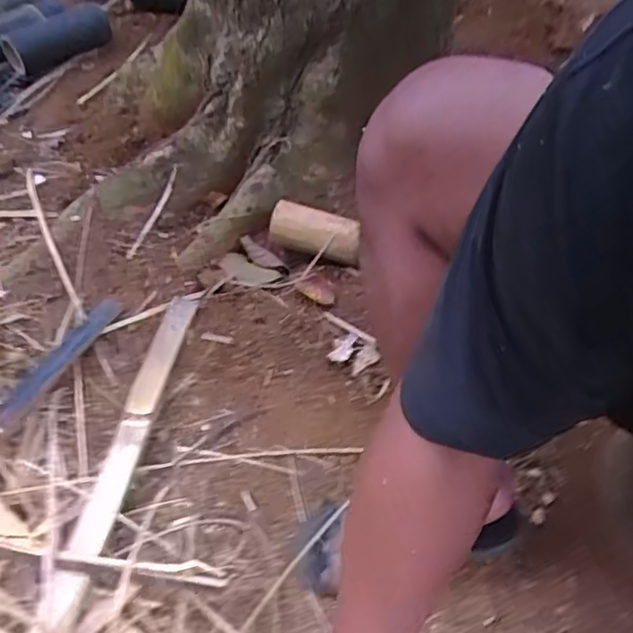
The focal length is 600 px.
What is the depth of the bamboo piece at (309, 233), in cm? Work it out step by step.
Edge pixels: (270, 219), (359, 245)
Physical size ≈ 14.7 cm
Size in the image = sqrt((359 - 270)^2 + (245 - 219)^2) = 93 px
Depth = focal length * physical size / size in the image = 600 * 14.7 / 93 = 94.8 cm
